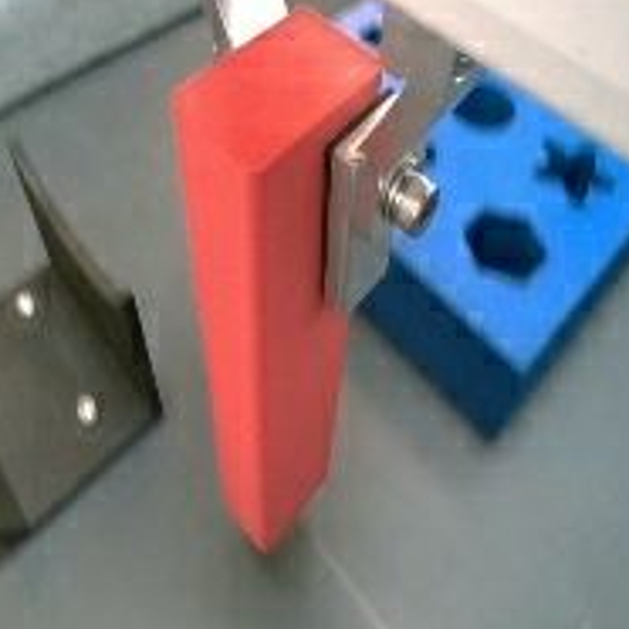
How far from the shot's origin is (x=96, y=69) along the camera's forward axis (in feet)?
1.480

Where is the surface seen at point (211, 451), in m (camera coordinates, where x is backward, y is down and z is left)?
(-0.272, 0.054, 0.054)

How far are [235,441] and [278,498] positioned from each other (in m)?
0.029

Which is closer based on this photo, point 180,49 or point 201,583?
point 201,583

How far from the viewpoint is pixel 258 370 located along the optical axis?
142 millimetres

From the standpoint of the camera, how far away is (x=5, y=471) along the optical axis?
254 millimetres

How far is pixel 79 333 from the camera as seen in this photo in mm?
300

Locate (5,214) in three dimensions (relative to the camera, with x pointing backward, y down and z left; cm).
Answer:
(-35.7, -5.2, 21.7)

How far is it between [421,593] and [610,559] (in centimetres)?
9.2

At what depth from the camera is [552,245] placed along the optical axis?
284 mm

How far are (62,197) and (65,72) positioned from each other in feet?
0.388

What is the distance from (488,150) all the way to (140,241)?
0.737 feet

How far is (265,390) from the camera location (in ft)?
0.488

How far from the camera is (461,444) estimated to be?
0.280 m

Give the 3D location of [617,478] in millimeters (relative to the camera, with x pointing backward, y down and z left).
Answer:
(-274, 63, -154)

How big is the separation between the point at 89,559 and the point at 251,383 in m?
0.149

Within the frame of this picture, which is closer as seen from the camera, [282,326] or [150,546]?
[282,326]

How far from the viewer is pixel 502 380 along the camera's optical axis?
0.255 metres

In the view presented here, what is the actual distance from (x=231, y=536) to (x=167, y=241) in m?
0.163

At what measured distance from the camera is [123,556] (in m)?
0.243

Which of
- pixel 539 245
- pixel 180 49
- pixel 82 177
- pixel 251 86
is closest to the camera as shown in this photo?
pixel 251 86

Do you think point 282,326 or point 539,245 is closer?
point 282,326

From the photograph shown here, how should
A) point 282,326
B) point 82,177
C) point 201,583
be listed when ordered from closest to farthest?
point 282,326 < point 201,583 < point 82,177
